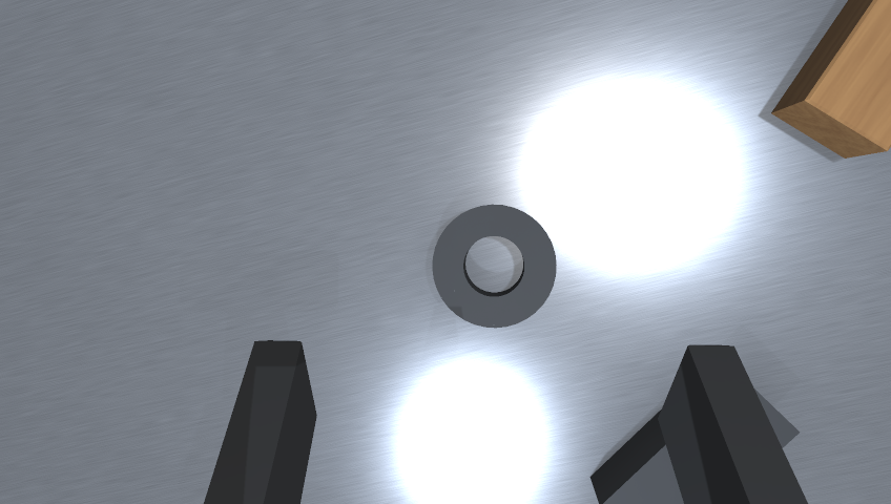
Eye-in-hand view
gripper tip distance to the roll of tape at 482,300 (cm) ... 20.5
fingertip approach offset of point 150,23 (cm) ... 27.7
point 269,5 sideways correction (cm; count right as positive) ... -10.8
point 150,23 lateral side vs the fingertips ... left
